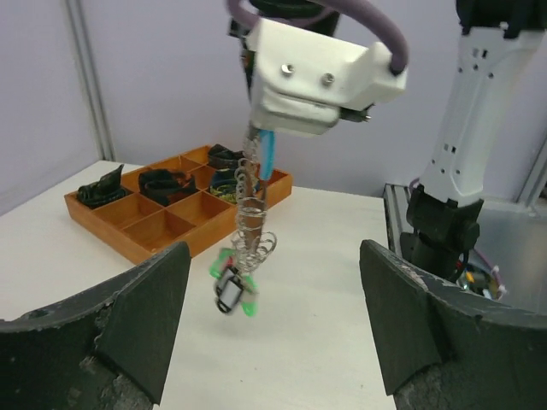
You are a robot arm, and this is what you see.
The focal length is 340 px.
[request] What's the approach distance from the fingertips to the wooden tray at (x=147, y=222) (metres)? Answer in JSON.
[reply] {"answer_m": 0.245}
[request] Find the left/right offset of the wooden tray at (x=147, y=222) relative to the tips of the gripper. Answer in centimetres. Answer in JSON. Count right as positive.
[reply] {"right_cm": -21.0}
